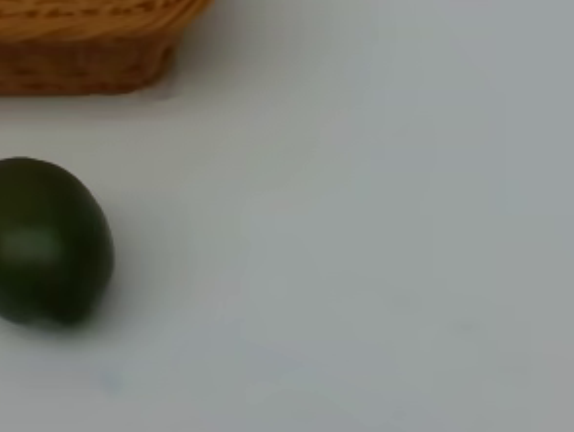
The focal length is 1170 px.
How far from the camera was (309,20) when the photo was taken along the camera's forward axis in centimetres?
59.2

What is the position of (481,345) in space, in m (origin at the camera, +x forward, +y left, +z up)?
(0.455, -0.074, -0.049)

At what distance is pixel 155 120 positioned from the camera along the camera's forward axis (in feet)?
1.786

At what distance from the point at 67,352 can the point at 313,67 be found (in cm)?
19.4

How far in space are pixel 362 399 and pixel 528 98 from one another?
18.4cm

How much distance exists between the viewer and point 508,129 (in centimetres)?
53.5

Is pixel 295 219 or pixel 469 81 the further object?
pixel 469 81

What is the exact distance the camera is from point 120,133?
1.768ft

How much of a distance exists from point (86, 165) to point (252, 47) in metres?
0.109

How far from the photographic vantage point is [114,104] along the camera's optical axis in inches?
21.74

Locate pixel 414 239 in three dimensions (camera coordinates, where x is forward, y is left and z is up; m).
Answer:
(0.491, -0.053, -0.010)

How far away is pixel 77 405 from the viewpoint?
17.31 inches

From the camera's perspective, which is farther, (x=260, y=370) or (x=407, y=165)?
(x=407, y=165)

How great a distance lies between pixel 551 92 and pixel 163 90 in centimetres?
18.2

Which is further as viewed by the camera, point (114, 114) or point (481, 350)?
point (114, 114)

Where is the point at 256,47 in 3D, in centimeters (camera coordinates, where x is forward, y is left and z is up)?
(57.9, 1.5, 8.3)

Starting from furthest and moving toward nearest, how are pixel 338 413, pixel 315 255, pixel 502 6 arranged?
pixel 502 6 → pixel 315 255 → pixel 338 413

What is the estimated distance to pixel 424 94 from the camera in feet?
1.813

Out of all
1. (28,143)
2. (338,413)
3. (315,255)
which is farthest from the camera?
(28,143)

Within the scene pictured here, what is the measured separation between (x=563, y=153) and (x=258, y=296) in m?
0.154

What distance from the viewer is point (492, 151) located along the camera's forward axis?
20.70 inches

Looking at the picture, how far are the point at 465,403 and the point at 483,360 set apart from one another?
21 mm

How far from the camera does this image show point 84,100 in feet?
1.820
